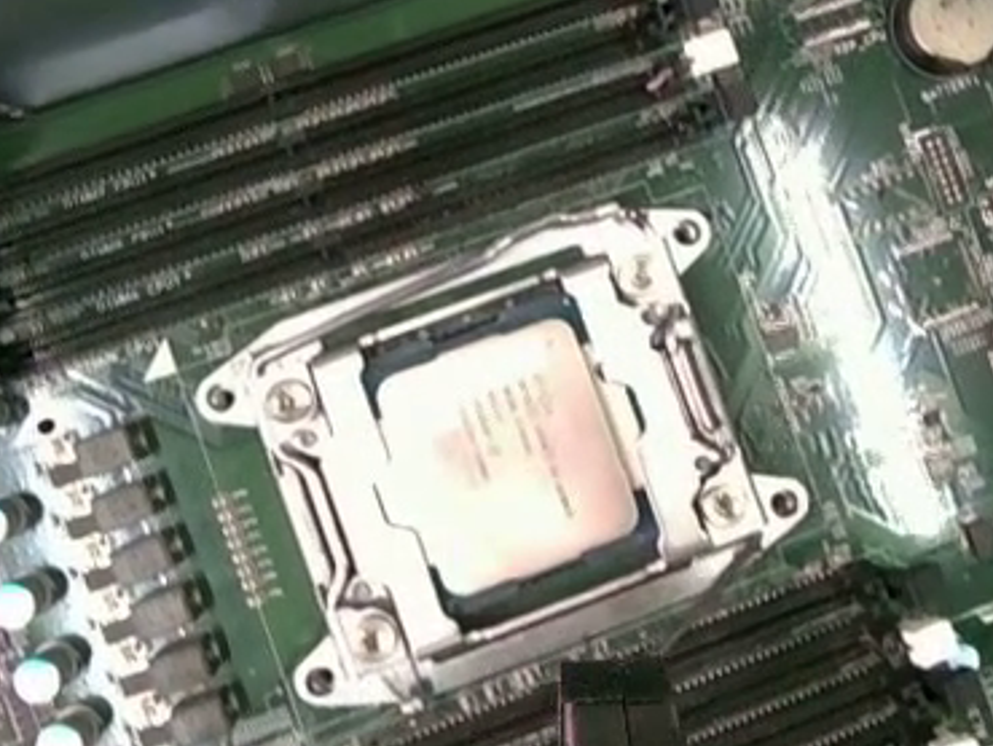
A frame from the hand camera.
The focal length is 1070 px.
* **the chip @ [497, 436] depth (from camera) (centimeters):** 19.5
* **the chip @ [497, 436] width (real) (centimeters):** 4.2
